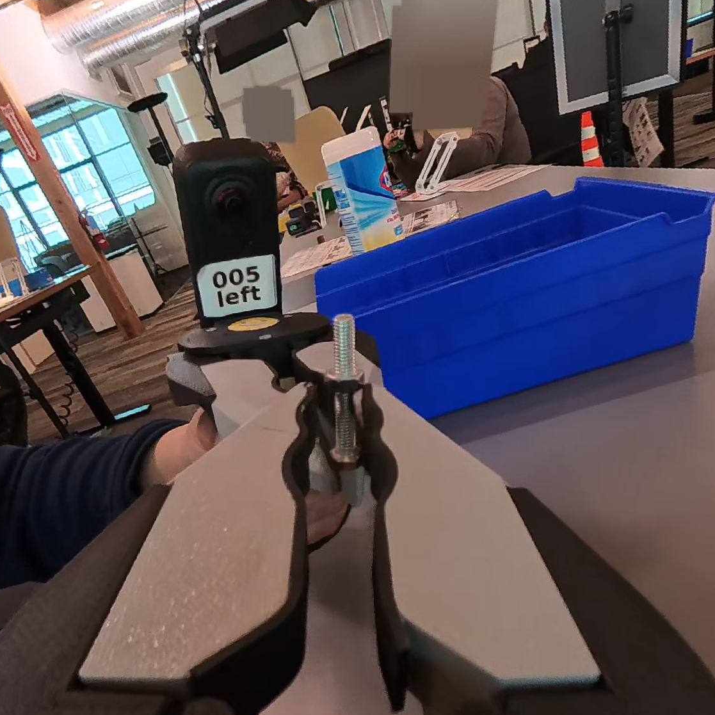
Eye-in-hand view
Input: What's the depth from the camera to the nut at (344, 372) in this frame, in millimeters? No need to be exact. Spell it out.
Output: one hundred thirty-six millimetres
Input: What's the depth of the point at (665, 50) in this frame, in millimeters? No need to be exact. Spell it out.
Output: one thousand one hundred ninety-six millimetres
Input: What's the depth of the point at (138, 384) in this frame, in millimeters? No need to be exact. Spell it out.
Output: three thousand six hundred thirty-one millimetres
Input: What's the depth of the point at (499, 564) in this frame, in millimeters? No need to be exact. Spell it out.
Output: seventy-six millimetres
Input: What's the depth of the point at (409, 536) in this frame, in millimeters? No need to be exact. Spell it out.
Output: eighty-one millimetres
